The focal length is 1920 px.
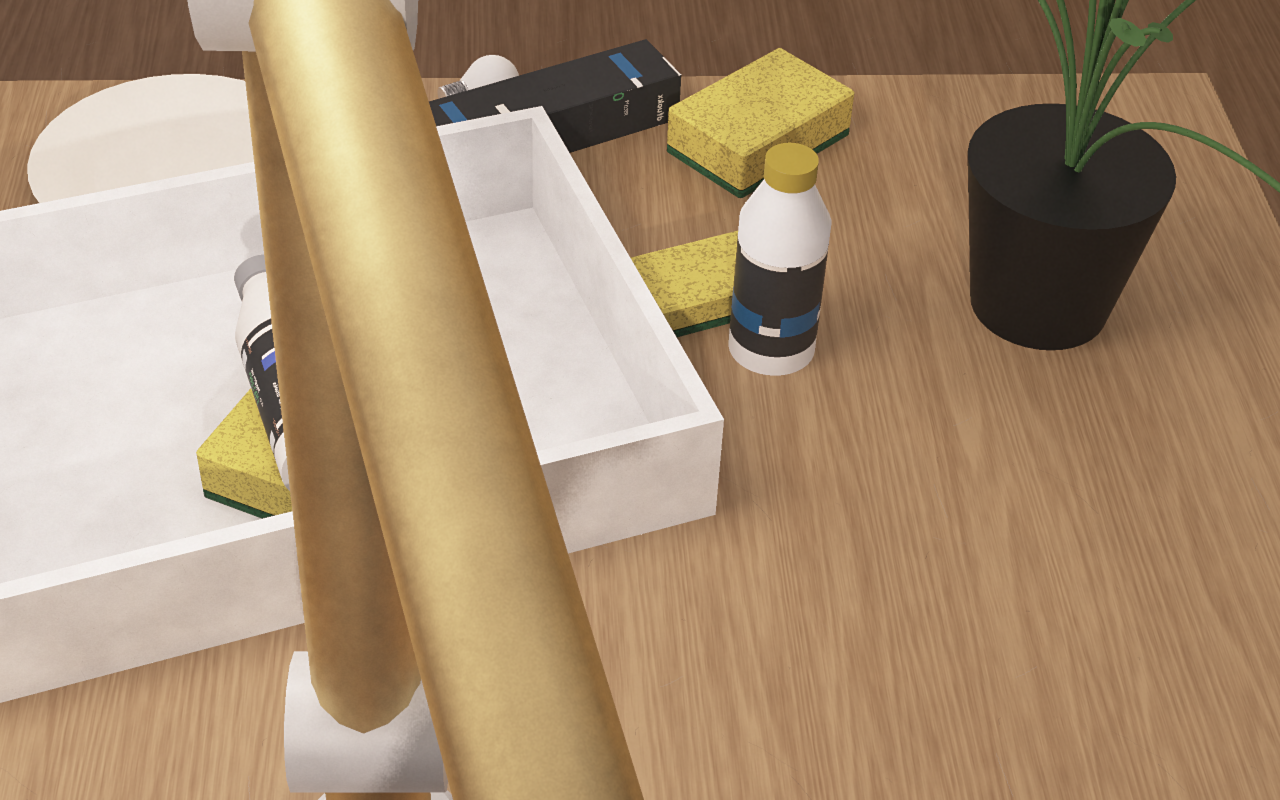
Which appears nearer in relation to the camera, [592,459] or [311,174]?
[311,174]

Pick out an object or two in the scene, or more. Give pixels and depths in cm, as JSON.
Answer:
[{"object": "sponge", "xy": [757, 119], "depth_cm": 128.3}]

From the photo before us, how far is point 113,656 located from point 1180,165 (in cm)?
78.6

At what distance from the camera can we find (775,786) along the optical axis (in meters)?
0.946

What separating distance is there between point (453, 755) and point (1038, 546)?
0.651 meters

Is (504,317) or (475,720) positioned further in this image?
(504,317)

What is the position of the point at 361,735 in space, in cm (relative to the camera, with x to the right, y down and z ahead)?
(-11.4, 13.8, 78.8)

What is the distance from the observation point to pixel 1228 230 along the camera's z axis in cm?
127.4

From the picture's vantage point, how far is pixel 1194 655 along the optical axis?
3.327 feet

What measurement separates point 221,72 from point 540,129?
135.4 cm

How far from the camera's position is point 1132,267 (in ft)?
3.769

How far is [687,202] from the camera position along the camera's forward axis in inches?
50.27

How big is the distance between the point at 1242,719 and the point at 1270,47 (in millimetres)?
1790

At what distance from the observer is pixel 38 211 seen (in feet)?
3.706

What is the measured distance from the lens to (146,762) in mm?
944

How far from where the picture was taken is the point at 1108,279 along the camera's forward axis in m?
1.137

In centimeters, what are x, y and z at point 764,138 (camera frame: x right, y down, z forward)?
(8.2, -17.3, 126.8)

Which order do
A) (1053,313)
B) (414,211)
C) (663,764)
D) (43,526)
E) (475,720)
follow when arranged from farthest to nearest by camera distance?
(1053,313), (43,526), (663,764), (414,211), (475,720)
